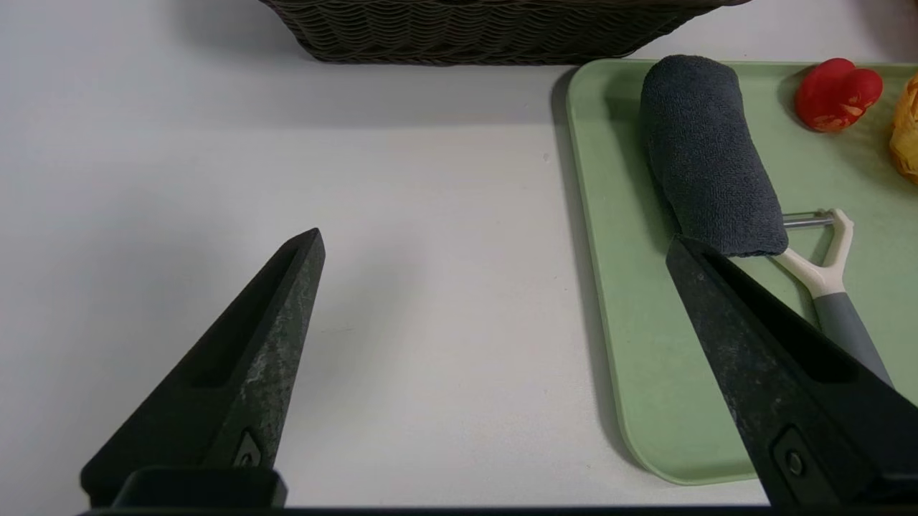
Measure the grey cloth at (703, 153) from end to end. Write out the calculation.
Actual size ≈ 12.9 cm
Edges: (671, 56), (738, 256)
Apparent size = sqrt((738 - 671)^2 + (256 - 56)^2) = 211 px
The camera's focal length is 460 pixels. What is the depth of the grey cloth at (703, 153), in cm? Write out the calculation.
Depth = focal length * actual size / apparent size = 460 * 12.9 / 211 = 28.1 cm
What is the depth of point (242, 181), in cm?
27.7
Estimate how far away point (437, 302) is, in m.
0.267
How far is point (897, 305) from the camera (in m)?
0.295
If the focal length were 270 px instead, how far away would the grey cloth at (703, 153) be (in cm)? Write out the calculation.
Depth = focal length * actual size / apparent size = 270 * 12.9 / 211 = 16.5 cm
